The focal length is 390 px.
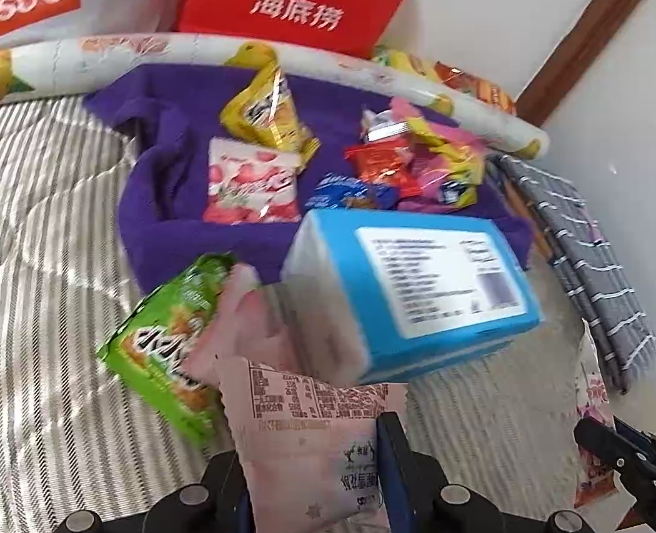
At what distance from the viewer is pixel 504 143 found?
0.550 metres

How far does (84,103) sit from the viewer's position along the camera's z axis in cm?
26.7

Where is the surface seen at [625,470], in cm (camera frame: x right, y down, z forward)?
(17.1, 10.6, 14.4)

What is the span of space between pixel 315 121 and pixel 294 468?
342 mm

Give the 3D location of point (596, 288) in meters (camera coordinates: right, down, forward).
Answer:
(0.318, 0.013, 0.374)

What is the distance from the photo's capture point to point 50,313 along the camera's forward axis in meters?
0.164

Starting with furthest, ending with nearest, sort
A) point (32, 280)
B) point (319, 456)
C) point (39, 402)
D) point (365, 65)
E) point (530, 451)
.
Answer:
point (365, 65) → point (530, 451) → point (32, 280) → point (39, 402) → point (319, 456)

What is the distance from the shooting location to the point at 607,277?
455 mm

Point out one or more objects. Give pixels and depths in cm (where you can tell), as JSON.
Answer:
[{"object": "pale pink packet", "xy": [307, 446], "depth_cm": 9.2}, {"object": "purple towel", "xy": [167, 202]}, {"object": "blue tissue pack", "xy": [428, 290], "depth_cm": 19.5}]

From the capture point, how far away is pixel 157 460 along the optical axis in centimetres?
14.6

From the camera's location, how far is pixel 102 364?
16.2cm

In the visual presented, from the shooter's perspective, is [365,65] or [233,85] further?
[365,65]

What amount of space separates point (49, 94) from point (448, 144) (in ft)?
1.167

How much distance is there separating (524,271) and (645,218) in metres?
0.433

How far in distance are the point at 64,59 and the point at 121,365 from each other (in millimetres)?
272

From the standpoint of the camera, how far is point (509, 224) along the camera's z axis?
13.55 inches

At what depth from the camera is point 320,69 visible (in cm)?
35.7

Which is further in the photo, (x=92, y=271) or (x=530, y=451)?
(x=530, y=451)
